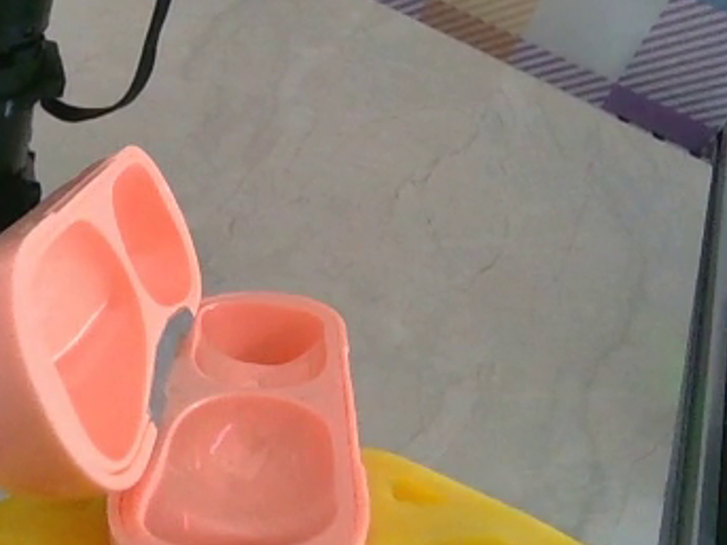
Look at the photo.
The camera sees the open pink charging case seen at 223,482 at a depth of 7.1 cm.
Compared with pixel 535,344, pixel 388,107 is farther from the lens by 10.7 cm.
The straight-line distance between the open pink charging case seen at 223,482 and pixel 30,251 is 2.5 cm.
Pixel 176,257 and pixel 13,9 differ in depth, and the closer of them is pixel 176,257.
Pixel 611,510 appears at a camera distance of 40.5 cm.
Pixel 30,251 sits 6.2 cm from the camera.
